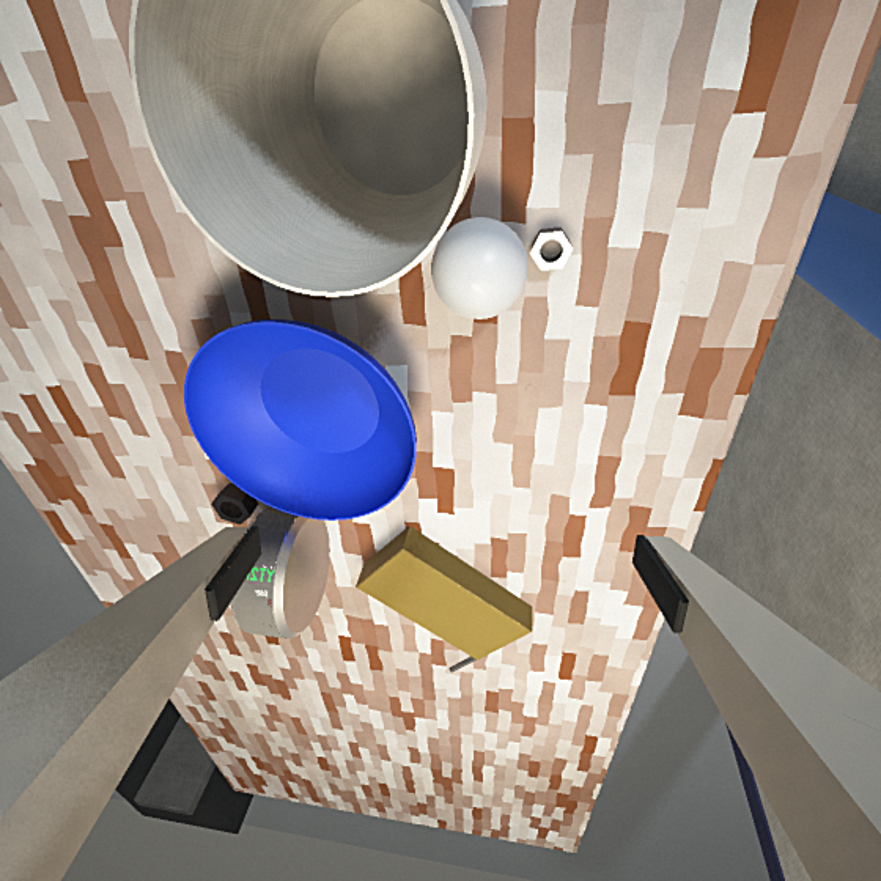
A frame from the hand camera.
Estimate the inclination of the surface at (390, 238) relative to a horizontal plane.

86 deg.

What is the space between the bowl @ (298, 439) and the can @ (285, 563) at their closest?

0.9 cm.

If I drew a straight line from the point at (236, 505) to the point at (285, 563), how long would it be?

9.4 cm.

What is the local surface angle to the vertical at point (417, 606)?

90 deg.

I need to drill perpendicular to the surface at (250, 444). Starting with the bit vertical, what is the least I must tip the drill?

42 deg.

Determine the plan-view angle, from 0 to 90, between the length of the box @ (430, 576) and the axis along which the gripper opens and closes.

38 deg.

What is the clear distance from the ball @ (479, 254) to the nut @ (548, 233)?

0.5 cm.

